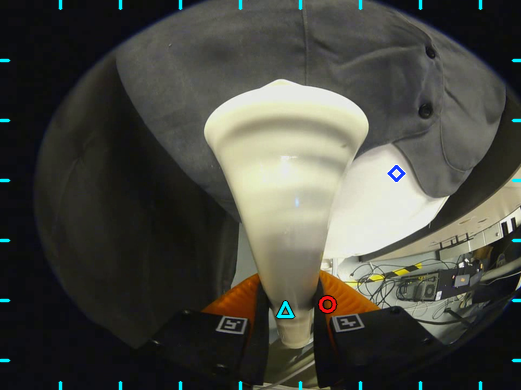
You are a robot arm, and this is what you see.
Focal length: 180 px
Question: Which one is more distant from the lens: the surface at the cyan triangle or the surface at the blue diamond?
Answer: the surface at the blue diamond

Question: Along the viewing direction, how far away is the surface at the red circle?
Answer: about 77 millimeters

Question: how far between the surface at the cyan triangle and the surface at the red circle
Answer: about 31 millimeters

